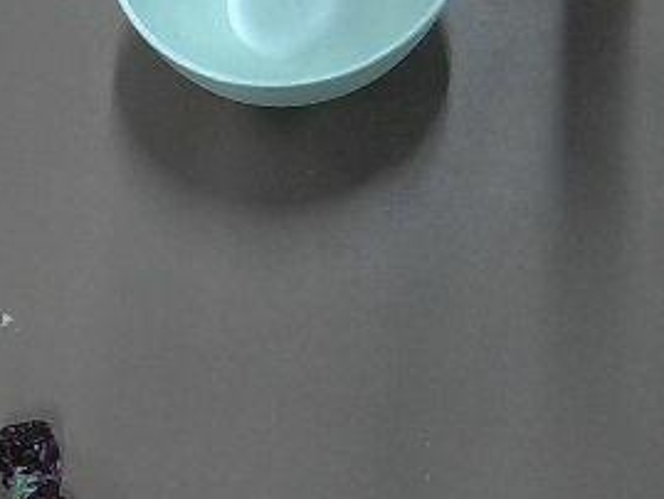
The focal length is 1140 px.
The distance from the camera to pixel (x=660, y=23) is 46.8 centimeters.
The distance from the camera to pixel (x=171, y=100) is 46.7 centimeters.
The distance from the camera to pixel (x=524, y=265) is 43.8 centimeters.
